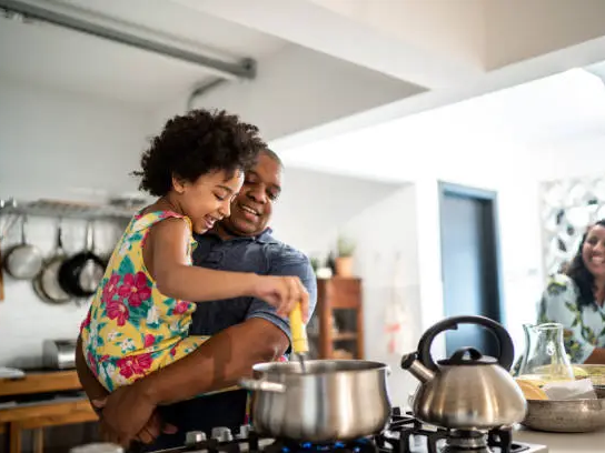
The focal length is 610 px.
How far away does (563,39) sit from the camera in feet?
7.13

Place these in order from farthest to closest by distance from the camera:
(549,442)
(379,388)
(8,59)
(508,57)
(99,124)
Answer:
1. (99,124)
2. (8,59)
3. (508,57)
4. (549,442)
5. (379,388)

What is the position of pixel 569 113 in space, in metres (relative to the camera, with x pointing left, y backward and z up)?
(-1.92, -4.33, 0.81)

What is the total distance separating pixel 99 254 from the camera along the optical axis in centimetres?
391

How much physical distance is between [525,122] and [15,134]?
11.5ft

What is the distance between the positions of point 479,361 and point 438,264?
3701mm

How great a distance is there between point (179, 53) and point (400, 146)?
1.84m

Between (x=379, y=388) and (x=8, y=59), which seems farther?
(x=8, y=59)

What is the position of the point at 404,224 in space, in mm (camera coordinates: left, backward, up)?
(-772, -4604, 13)

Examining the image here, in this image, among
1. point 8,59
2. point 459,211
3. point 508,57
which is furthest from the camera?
point 459,211

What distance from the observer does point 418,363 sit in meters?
1.05

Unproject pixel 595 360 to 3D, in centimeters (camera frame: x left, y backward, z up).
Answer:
(-106, -218, -48)

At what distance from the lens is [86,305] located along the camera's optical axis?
3.86m

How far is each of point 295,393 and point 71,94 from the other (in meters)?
3.63

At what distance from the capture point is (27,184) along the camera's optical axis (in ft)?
12.3

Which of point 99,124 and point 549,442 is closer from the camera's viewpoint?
point 549,442

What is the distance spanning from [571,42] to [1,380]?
298cm

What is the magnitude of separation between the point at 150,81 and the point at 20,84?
2.67 feet

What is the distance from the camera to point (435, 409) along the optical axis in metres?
0.99

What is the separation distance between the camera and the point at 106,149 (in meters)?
4.10

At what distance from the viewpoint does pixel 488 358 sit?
3.44 feet

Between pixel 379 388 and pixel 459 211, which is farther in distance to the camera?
pixel 459 211

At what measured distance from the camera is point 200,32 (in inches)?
121
